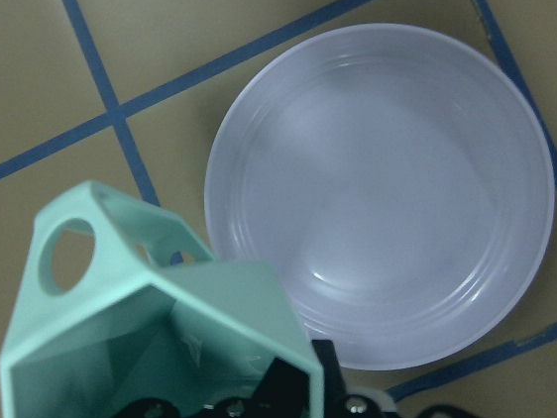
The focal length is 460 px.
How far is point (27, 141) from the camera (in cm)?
31.6
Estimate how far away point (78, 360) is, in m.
0.137
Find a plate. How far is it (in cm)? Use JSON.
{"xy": [379, 167], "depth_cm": 28.6}
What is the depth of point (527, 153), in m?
0.263
